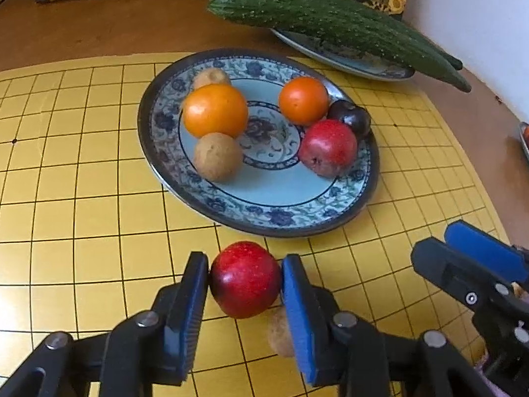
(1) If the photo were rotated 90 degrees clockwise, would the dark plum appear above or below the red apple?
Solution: below
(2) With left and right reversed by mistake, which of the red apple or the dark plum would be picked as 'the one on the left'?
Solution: the dark plum
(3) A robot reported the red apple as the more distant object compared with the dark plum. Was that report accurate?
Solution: no
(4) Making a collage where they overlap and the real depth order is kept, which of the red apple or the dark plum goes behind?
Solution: the dark plum
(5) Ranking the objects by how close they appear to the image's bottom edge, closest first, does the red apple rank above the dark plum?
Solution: yes
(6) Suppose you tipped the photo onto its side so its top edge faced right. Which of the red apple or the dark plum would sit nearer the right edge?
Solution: the dark plum
